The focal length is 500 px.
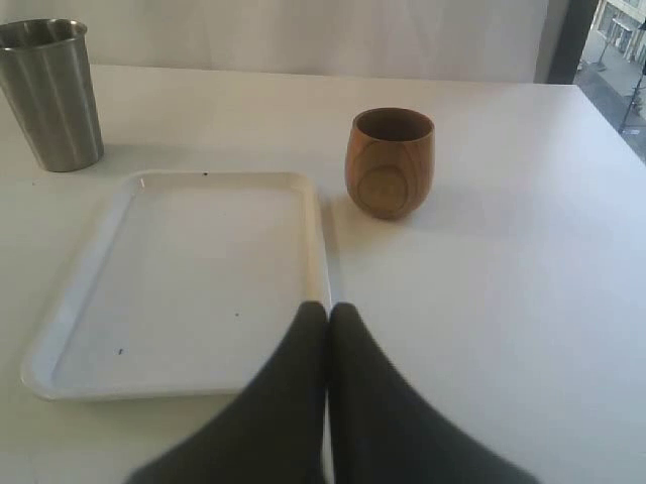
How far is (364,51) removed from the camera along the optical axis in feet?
2.445

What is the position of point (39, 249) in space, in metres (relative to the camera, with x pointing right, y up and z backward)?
(-0.231, -0.024, -0.412)

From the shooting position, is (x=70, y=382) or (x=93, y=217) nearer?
(x=70, y=382)

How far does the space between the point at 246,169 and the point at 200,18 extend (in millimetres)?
332

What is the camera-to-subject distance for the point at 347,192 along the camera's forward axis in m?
0.493

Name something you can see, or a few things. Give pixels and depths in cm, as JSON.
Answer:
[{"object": "wooden cup", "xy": [393, 162], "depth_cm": 41.2}]

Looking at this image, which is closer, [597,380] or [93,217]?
[597,380]

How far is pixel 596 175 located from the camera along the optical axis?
0.523 metres

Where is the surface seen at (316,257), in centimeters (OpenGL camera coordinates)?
(-0.4, -3.0, -39.1)

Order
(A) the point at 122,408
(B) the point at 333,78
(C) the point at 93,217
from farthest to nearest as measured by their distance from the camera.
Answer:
1. (B) the point at 333,78
2. (C) the point at 93,217
3. (A) the point at 122,408

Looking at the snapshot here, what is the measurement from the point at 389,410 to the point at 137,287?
33.5 cm

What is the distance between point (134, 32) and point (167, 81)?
0.091 meters

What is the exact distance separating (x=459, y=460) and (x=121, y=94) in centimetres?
72.7

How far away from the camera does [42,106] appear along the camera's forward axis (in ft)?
1.518

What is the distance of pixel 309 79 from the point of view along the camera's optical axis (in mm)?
751

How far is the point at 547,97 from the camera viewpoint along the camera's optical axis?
701 millimetres

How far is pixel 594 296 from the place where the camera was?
1.229ft

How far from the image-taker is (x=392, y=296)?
37.1 centimetres
